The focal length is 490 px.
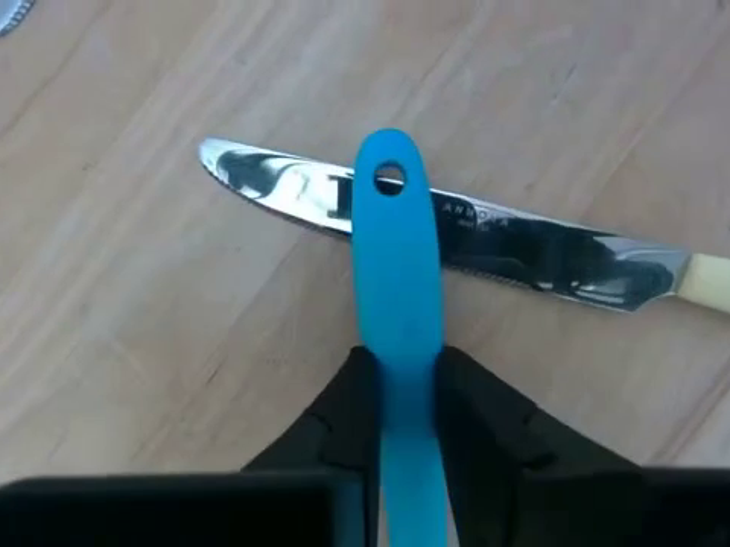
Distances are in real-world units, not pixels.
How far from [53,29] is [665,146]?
0.398ft

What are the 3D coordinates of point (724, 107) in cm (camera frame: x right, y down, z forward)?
(6.9, -3.2, 9.5)

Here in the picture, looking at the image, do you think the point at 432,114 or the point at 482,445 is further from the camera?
the point at 432,114

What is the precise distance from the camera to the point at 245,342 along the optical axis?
0.319 ft

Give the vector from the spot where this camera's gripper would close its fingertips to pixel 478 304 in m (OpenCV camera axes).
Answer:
(0.015, -0.014, -0.013)

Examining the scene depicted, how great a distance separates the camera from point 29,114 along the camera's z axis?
96mm

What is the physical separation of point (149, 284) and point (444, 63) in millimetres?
72

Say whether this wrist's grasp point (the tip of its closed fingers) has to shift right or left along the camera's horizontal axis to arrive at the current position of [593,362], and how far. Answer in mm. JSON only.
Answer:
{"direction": "right", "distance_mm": 37}

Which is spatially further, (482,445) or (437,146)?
(437,146)

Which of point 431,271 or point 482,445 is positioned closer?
point 482,445

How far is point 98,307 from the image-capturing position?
0.097 metres

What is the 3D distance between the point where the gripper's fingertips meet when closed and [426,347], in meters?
0.019

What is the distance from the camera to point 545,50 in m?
0.095

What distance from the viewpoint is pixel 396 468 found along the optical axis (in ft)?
0.311

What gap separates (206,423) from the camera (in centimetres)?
9.8

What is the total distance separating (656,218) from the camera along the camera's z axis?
9.6 cm

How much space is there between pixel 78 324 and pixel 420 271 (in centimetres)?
6.9

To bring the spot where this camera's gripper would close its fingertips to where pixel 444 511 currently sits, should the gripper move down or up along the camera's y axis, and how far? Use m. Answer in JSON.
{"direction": "down", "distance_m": 0.027}

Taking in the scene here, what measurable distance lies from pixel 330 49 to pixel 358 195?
29mm

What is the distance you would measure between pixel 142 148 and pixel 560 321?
0.292 ft

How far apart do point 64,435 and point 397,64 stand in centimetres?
10.0

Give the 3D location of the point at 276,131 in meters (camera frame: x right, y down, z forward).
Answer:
(-0.017, -0.028, 0.096)

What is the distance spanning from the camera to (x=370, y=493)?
71mm

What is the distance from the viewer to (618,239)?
0.314 feet

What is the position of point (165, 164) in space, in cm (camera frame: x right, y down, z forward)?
(-3.9, -2.1, 9.6)
